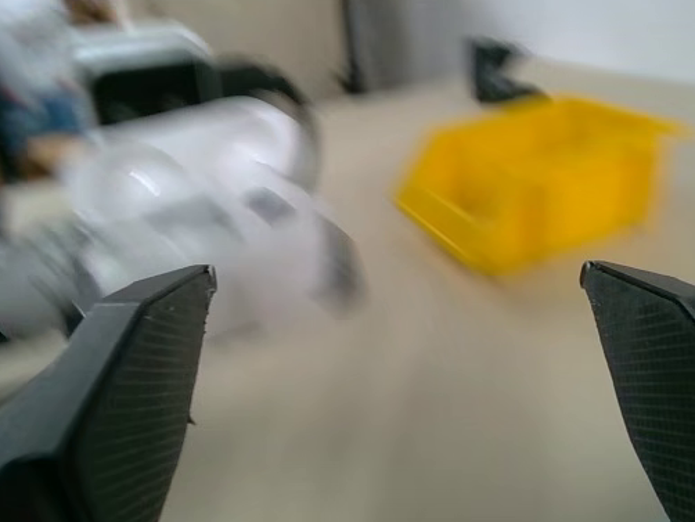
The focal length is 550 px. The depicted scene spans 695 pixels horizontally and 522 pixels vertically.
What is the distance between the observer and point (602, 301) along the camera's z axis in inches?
3.75

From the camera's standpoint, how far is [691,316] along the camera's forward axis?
70 mm

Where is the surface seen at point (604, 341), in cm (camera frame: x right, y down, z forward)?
(4.6, 1.4, 9.5)

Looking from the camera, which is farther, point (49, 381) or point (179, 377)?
point (179, 377)

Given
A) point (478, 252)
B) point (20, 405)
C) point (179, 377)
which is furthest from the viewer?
point (478, 252)

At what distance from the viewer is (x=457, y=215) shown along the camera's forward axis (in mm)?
387

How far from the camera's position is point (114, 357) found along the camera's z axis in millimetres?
66

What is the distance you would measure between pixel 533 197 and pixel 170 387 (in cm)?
30.4

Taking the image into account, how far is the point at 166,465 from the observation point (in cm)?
7.8

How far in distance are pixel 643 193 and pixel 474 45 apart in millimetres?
420

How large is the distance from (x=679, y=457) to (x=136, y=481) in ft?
0.232

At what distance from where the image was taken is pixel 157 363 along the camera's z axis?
0.248 feet

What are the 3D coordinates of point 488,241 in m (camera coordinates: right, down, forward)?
(0.092, -0.013, 0.355)

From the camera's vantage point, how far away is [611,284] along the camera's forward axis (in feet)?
0.303

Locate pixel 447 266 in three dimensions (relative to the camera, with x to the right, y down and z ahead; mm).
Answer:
(77, 4, 415)

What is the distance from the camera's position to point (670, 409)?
0.239ft

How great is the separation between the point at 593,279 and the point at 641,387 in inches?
0.98

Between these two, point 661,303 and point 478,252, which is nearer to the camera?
point 661,303

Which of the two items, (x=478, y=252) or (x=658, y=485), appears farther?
(x=478, y=252)

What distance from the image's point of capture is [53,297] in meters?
0.264

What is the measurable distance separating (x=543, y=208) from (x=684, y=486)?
0.298m

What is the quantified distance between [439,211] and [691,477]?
346mm

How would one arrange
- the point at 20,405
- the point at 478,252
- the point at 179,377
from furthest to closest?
1. the point at 478,252
2. the point at 179,377
3. the point at 20,405
